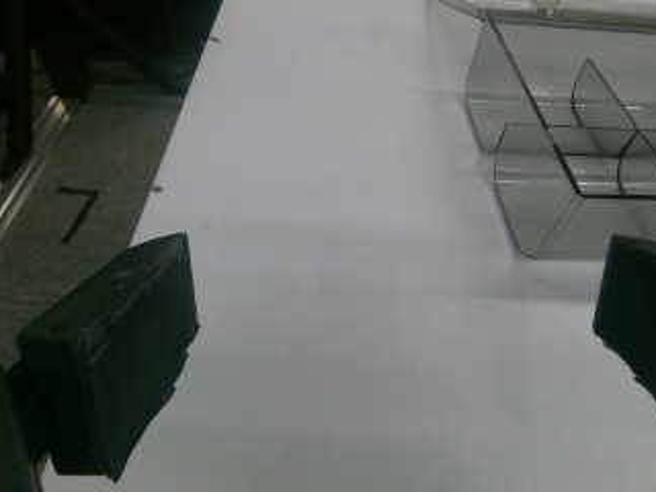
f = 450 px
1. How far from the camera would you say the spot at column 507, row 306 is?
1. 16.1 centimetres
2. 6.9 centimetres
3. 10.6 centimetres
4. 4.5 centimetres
1.
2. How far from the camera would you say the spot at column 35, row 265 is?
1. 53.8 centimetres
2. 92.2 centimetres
2.
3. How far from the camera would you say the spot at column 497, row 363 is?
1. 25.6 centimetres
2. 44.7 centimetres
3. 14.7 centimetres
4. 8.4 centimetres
3.
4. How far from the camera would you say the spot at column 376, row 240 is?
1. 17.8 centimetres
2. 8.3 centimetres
1.
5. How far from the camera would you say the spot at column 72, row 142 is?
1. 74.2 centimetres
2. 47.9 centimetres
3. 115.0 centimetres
3.
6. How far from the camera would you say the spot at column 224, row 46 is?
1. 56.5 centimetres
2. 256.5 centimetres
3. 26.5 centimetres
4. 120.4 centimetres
3.
